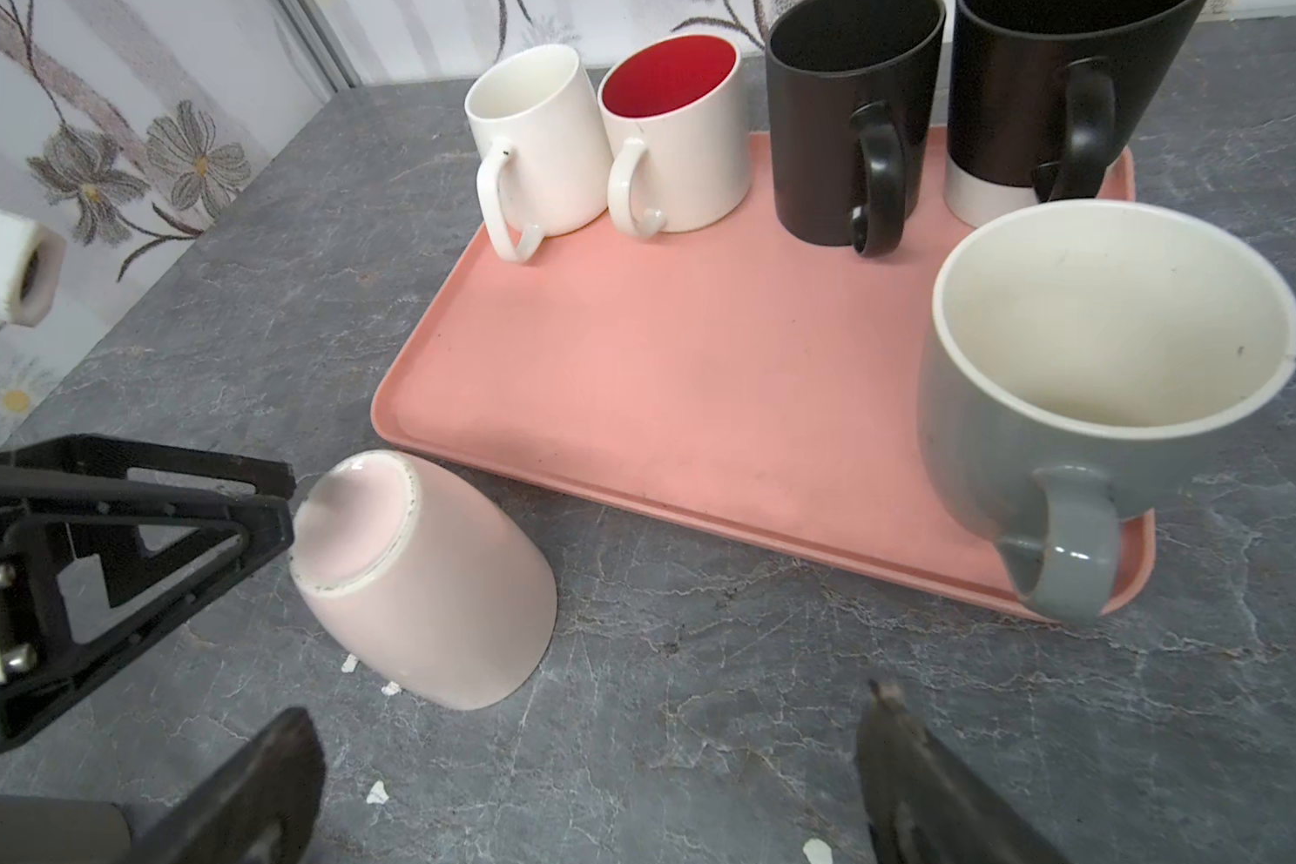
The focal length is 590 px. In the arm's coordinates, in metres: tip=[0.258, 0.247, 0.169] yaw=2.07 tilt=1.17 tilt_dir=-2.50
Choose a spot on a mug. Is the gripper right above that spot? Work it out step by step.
Mug: pixel (1117, 324)
Going straight down, the gripper lands at: (728, 835)
Error right in the picture ~ 0.158 m
Error up in the picture ~ 0.120 m
Picture right, in the arm's axes = (cos(yaw), sin(yaw)) = (cos(2.07), sin(2.07)) = (-0.479, 0.878)
Picture up, in the arm's axes = (-sin(yaw), cos(yaw)) = (-0.878, -0.479)
Move = error right * picture right + error up * picture up = 0.158 * (-0.479, 0.878) + 0.120 * (-0.878, -0.479) = (-0.181, 0.081) m
Target = tip + move = (0.258, 0.247) + (-0.181, 0.081) = (0.077, 0.328) m
Distance to move = sqrt((-0.181)**2 + 0.081**2) = 0.198 m
Lined up (within 0.02 m)? 0.198 >= 0.02, so no
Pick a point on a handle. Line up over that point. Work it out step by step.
Handle: pixel (880, 219)
Going straight down, the gripper lands at: (728, 835)
Error right in the picture ~ 0.112 m
Error up in the picture ~ 0.212 m
Picture right, in the arm's axes = (cos(yaw), sin(yaw)) = (cos(2.07), sin(2.07)) = (-0.479, 0.878)
Picture up, in the arm's axes = (-sin(yaw), cos(yaw)) = (-0.878, -0.479)
Move = error right * picture right + error up * picture up = 0.112 * (-0.479, 0.878) + 0.212 * (-0.878, -0.479) = (-0.240, -0.003) m
Target = tip + move = (0.258, 0.247) + (-0.240, -0.003) = (0.018, 0.244) m
Distance to move = sqrt((-0.240)**2 + (-0.003)**2) = 0.240 m
Already lined up (within 0.02 m)? 0.240 >= 0.02, so no
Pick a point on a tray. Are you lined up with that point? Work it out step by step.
Tray: pixel (682, 378)
Going straight down, the gripper lands at: (728, 835)
Error right in the picture ~ 0.008 m, ignoring height (the point only appears left of the landing spot because of the viewpoint)
Error up in the picture ~ 0.193 m
Picture right, in the arm's axes = (cos(yaw), sin(yaw)) = (cos(2.07), sin(2.07)) = (-0.479, 0.878)
Picture up, in the arm's axes = (-sin(yaw), cos(yaw)) = (-0.878, -0.479)
Move = error right * picture right + error up * picture up = 0.008 * (-0.479, 0.878) + 0.193 * (-0.878, -0.479) = (-0.173, -0.085) m
Target = tip + move = (0.258, 0.247) + (-0.173, -0.085) = (0.085, 0.162) m
Distance to move = sqrt((-0.173)**2 + (-0.085)**2) = 0.193 m
Lined up (within 0.02 m)? 0.193 >= 0.02, so no
